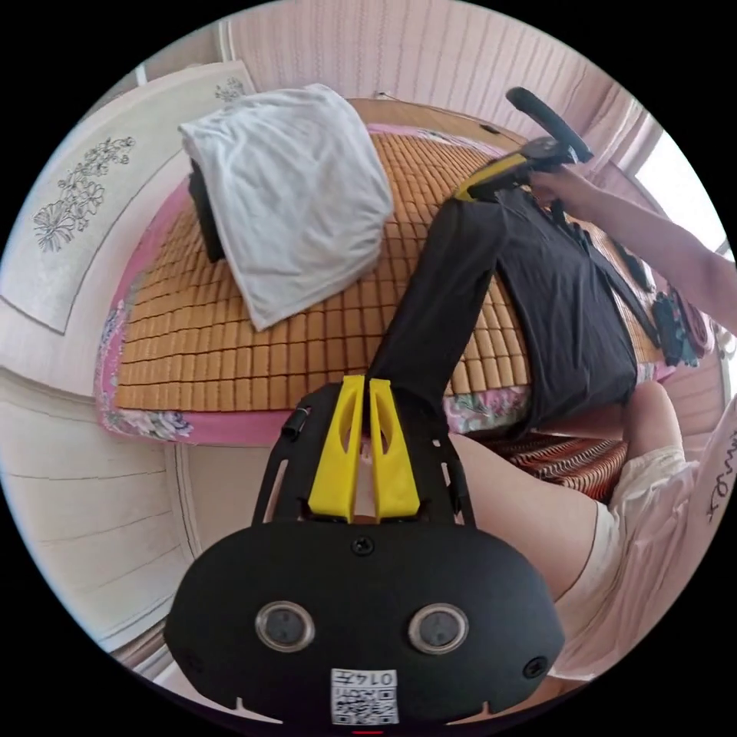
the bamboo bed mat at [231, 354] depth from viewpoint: 0.281 metres
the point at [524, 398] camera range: 0.302 metres
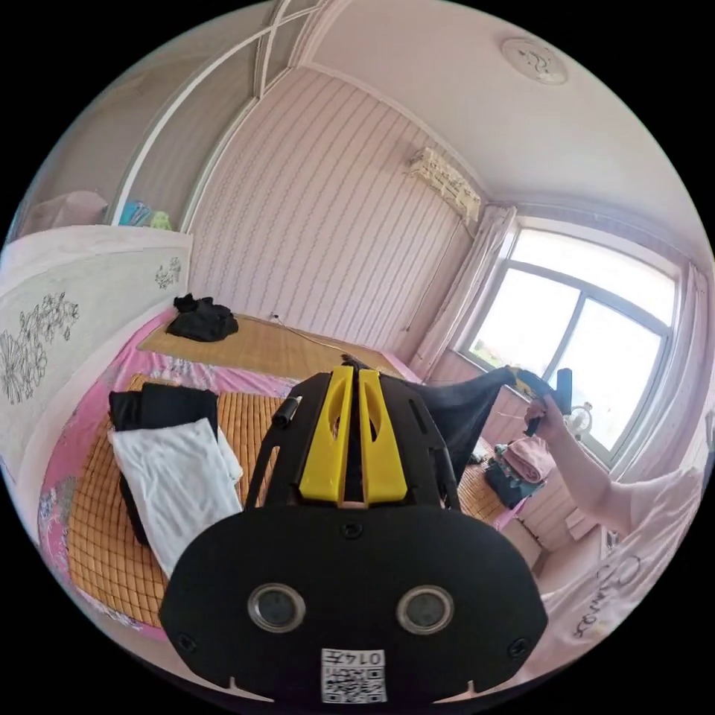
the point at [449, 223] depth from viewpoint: 2.071 metres
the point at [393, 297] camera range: 2.320 metres
